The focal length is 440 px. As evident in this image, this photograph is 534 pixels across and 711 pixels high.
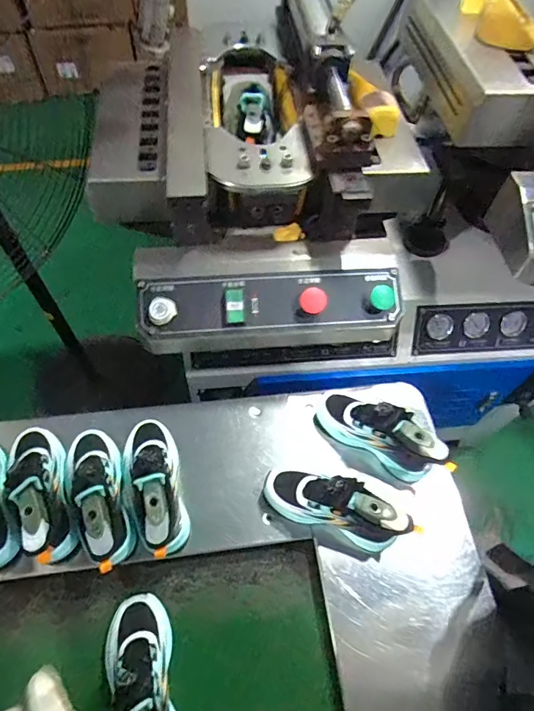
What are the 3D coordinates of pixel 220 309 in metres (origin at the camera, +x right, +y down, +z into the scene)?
(-0.070, -0.069, 0.665)

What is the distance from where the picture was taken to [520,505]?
4.549 feet

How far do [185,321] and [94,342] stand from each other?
905 mm

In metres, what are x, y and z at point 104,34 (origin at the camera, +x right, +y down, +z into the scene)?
(-0.302, -0.596, 0.816)

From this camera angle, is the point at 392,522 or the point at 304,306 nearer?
the point at 392,522

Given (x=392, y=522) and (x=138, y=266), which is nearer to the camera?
(x=392, y=522)

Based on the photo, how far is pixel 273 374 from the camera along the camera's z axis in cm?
87.6

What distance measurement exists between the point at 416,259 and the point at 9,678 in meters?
0.963

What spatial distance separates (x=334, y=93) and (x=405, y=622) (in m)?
0.787

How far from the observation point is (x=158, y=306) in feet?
2.155

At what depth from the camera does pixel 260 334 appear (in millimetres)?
675

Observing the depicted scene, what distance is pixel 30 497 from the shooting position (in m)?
0.573

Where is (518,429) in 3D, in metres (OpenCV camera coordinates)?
(0.822, 0.244, 1.438)

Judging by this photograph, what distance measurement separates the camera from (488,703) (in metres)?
0.529

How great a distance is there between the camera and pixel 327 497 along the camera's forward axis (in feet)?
1.918

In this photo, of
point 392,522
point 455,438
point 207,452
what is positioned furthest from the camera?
point 455,438

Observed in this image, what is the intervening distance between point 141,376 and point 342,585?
1.096 metres

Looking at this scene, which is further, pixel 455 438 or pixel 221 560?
pixel 455 438

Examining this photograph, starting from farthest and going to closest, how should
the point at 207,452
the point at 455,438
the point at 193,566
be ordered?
the point at 455,438 → the point at 207,452 → the point at 193,566

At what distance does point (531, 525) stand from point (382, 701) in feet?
3.523

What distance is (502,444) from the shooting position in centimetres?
141.2

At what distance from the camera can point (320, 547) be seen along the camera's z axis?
63.8 centimetres

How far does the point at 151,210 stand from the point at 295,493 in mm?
483
